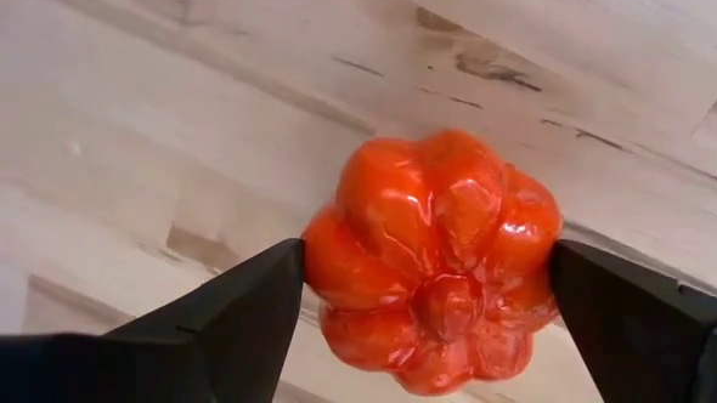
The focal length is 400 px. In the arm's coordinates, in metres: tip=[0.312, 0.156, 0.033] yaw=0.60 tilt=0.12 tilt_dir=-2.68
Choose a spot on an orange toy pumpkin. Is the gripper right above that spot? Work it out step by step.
Orange toy pumpkin: at (430, 259)
Where the gripper would land: (432, 253)
Error right in the picture: about 0.000 m
Error up in the picture: about 0.004 m
Picture right, in the arm's axes = (cos(yaw), sin(yaw)) = (cos(0.60), sin(0.60)) = (0.825, 0.565)
Picture up, in the arm's axes = (-sin(yaw), cos(yaw)) = (-0.565, 0.825)
Move = error right * picture right + error up * picture up = 0.000 * (0.825, 0.565) + 0.004 * (-0.565, 0.825) = (-0.002, 0.003) m
Target = tip + move = (0.312, 0.156) + (-0.002, 0.003) = (0.310, 0.159) m
Distance to move = sqrt((-0.002)^2 + 0.003^2) = 0.004 m
Lined up (within 0.02 m)? 0.004 < 0.02, so yes
